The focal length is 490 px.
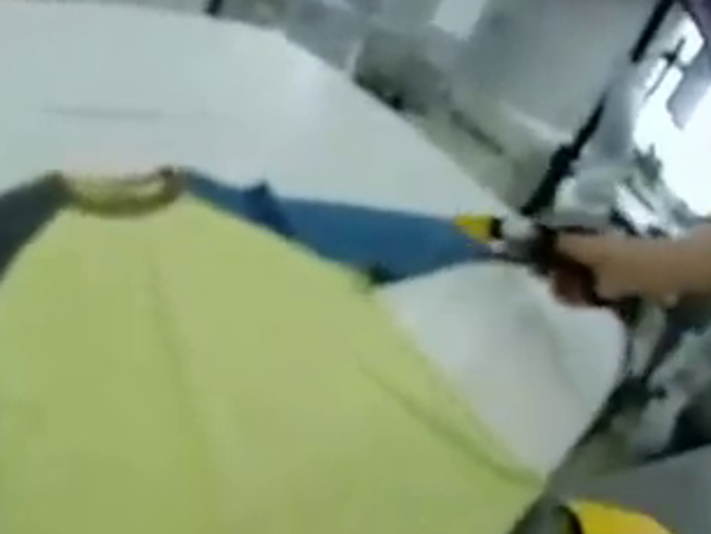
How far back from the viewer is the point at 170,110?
1.914 feet

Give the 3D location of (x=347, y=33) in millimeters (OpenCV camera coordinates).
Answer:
(-2, -1252, 2452)

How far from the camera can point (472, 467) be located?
0.353 m

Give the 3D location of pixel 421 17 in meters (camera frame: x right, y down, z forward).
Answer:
(0.671, -2.235, 4.033)

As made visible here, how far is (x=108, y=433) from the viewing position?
0.234 meters

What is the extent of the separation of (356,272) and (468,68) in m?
5.346

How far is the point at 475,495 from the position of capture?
0.333 m

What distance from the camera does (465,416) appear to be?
0.391 m

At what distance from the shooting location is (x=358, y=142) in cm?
78.8

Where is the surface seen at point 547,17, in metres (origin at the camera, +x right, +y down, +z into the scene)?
(2.110, -2.609, 4.458)

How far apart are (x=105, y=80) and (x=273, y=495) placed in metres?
0.582

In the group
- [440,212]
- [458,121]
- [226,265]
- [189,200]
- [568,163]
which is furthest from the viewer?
[458,121]

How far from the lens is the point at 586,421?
1.588 feet

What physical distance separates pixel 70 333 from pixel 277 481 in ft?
0.518

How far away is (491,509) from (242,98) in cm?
65.6

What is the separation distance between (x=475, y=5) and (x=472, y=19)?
15.1 centimetres

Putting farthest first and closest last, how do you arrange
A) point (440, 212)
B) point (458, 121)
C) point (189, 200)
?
point (458, 121) → point (440, 212) → point (189, 200)

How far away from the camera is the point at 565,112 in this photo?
457.1 centimetres

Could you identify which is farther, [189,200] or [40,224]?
[189,200]

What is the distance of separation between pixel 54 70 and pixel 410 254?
52.8cm

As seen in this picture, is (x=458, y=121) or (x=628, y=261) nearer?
(x=628, y=261)

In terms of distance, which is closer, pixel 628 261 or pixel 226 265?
pixel 226 265

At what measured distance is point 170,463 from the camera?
24.2 cm
